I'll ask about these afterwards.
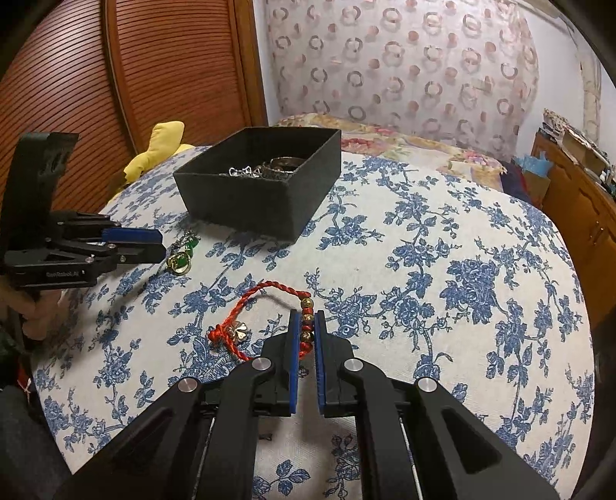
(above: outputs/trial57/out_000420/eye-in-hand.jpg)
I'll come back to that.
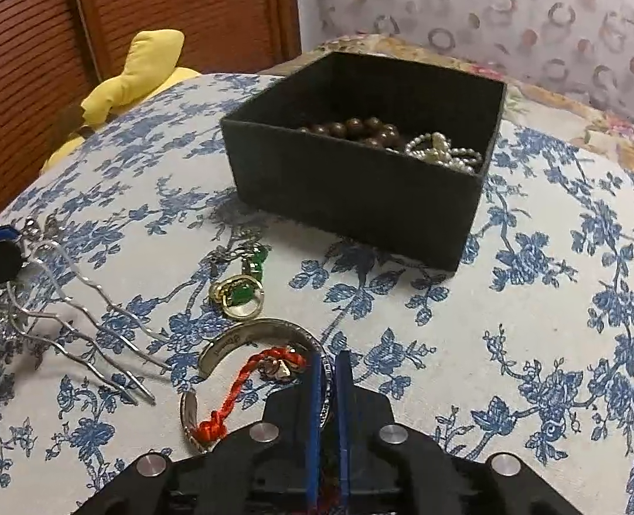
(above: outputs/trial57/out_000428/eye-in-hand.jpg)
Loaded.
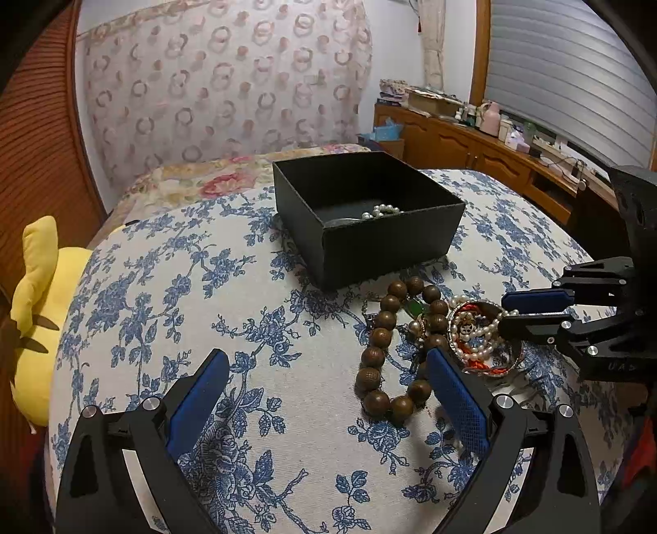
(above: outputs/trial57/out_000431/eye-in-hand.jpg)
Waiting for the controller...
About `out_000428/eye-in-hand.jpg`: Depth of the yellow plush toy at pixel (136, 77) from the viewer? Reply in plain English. Relative to the camera, the yellow plush toy at pixel (136, 77) sits at a depth of 52.9 centimetres.
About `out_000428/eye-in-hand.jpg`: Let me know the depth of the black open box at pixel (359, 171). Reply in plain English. The camera is separated from the black open box at pixel (359, 171) by 14.9 centimetres.
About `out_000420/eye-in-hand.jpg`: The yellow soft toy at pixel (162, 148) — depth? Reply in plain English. The distance between the camera and the yellow soft toy at pixel (162, 148) comes out to 55.0 centimetres.
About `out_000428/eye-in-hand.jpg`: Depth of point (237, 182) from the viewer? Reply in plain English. Point (237, 182) lies at roughly 19.7 centimetres from the camera.
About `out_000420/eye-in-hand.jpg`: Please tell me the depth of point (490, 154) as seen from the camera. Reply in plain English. Point (490, 154) is at a depth of 138.2 centimetres.
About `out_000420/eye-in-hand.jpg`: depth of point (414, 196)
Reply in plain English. The image puts point (414, 196) at a depth of 22.7 centimetres.
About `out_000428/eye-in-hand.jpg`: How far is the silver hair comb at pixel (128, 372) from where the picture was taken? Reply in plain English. Seen from the camera, the silver hair comb at pixel (128, 372) lies at a depth of 14.0 centimetres.
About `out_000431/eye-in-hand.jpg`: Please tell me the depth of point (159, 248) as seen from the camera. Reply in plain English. The z-distance from the camera to point (159, 248) is 21.8 centimetres.
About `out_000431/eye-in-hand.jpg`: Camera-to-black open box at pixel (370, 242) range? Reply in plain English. The camera sees the black open box at pixel (370, 242) at a depth of 16.4 centimetres.
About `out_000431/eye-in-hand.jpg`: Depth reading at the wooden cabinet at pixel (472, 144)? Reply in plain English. Along the camera's viewing axis, the wooden cabinet at pixel (472, 144) is 117.2 centimetres out.
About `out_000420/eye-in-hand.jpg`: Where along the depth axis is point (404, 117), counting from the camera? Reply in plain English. Judging by eye, point (404, 117) is 158.9 centimetres from the camera.
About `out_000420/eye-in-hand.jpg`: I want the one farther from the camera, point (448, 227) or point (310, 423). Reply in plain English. Comparing point (448, 227) with point (310, 423), the object at greater depth is point (448, 227).
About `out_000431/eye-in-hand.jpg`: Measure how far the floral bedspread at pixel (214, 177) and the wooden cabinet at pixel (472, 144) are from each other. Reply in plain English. The straight-line distance between the floral bedspread at pixel (214, 177) and the wooden cabinet at pixel (472, 144) is 145.0 centimetres.
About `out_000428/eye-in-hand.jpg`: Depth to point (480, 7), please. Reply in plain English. The depth of point (480, 7) is 141.7 centimetres.
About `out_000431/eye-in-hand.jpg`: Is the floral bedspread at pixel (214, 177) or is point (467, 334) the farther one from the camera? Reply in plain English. Of the floral bedspread at pixel (214, 177) and point (467, 334), the more remote from the camera is the floral bedspread at pixel (214, 177).
